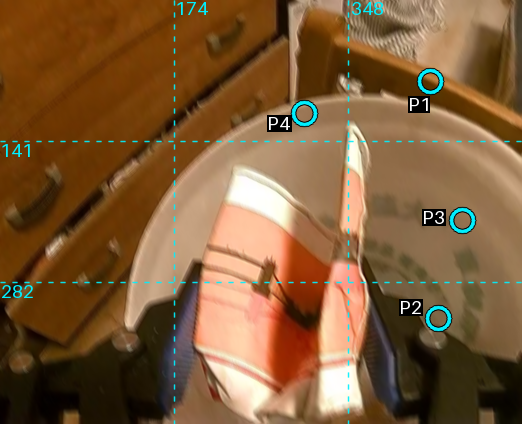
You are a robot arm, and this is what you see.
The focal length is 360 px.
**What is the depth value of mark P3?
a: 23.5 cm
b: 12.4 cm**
a

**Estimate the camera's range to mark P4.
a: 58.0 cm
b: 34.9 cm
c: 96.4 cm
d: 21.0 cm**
d

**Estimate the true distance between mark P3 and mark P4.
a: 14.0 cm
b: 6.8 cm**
a

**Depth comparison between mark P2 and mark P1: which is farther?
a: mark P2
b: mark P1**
a

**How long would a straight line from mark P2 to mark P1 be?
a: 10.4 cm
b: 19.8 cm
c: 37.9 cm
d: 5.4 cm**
b

